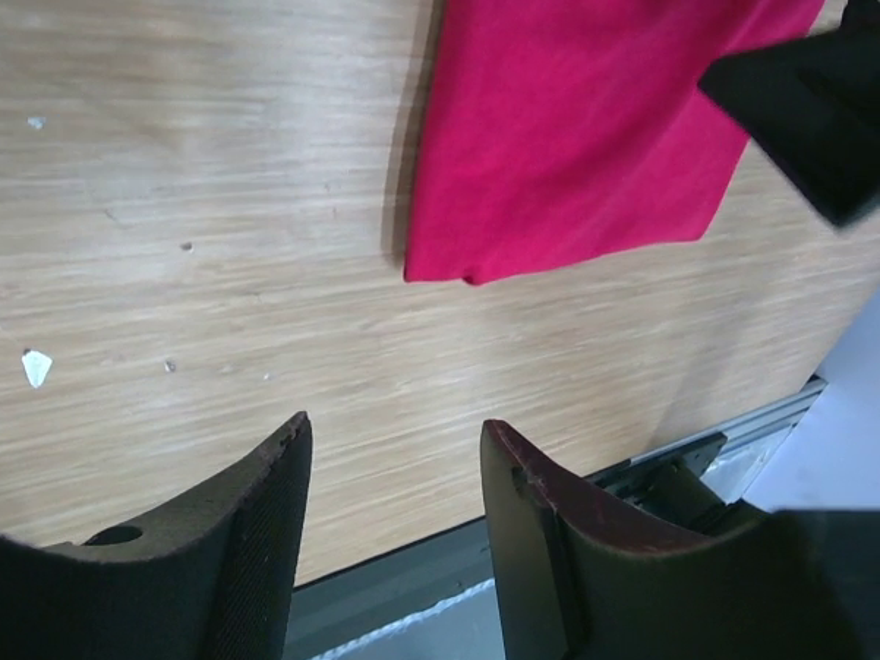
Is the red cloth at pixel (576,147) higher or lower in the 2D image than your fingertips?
higher
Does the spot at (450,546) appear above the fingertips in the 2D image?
no
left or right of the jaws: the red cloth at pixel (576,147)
right
